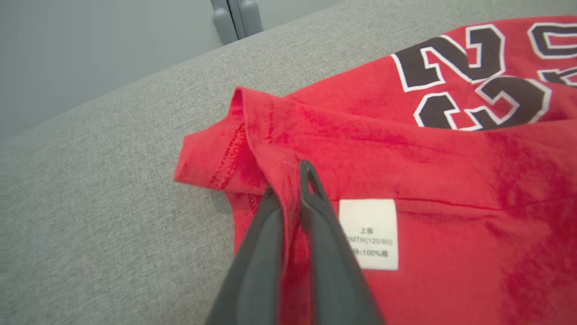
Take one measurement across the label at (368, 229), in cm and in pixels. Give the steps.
Real span ≈ 3.0 cm
Endpoints: (368, 199), (369, 269)
Span in pixels = √((369 − 368)² + (269 − 199)²) = 70 px
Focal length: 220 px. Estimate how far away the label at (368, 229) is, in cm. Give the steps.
Distance from the camera = focal length × real span ÷ span in pixels = 220 × 3.0 ÷ 70 = 9.4 cm
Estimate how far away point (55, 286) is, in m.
0.107
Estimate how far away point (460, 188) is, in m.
0.105
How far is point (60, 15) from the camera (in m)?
0.351
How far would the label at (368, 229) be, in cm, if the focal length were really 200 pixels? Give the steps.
Distance from the camera = focal length × real span ÷ span in pixels = 200 × 3.0 ÷ 70 = 8.6 cm
